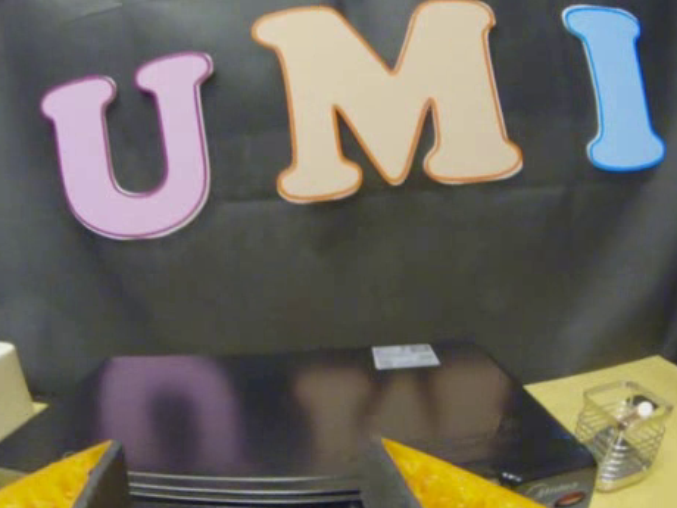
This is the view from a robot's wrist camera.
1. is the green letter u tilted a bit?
the u is pinkish purple, not green
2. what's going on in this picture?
a gripper with orange-yellow fingers is in front of a shiny black appliance on a table, with big colorful letters spelling umi on a dark backdrop behind it and a small wire basket to the right.
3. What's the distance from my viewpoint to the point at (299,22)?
I'd say 61.8 cm.
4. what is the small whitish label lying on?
it's on top of the black appliance.
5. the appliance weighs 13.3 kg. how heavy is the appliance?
it weighs 13.3 kg.
